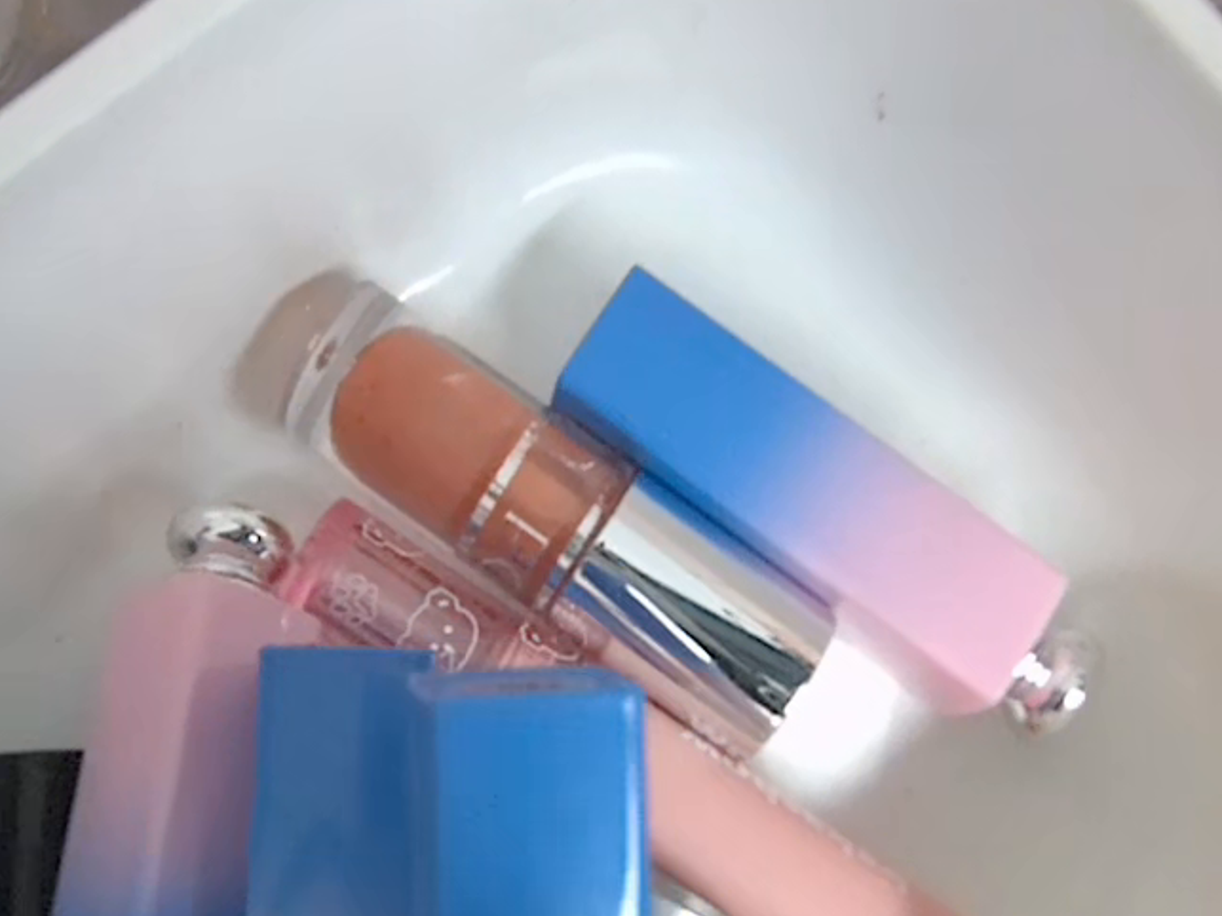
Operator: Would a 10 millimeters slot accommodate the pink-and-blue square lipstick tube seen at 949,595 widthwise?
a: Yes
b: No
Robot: b
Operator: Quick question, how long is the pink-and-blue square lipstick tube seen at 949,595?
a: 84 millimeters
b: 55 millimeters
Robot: a
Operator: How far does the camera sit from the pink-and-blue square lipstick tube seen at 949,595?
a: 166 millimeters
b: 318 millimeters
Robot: a
